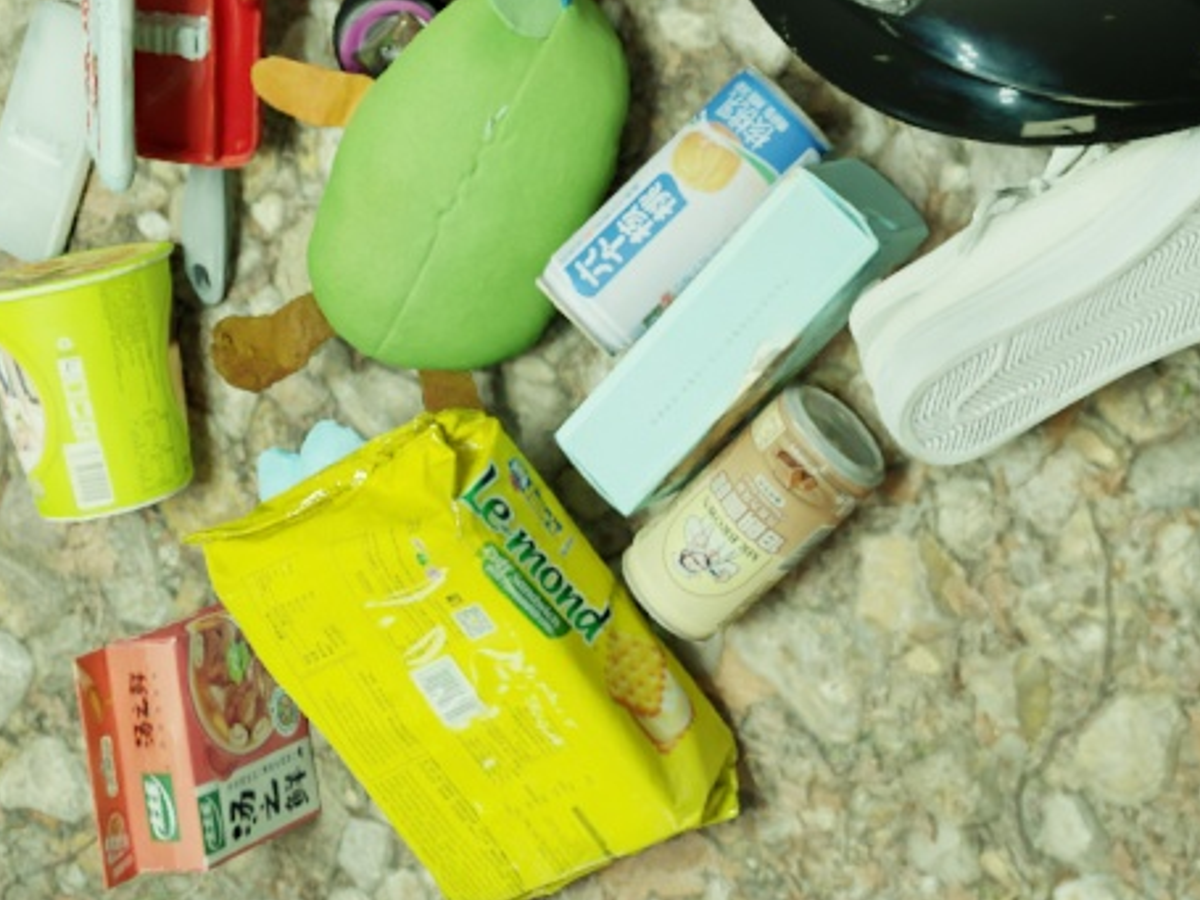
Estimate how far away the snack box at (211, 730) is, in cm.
117.6
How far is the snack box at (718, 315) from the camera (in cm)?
105.8
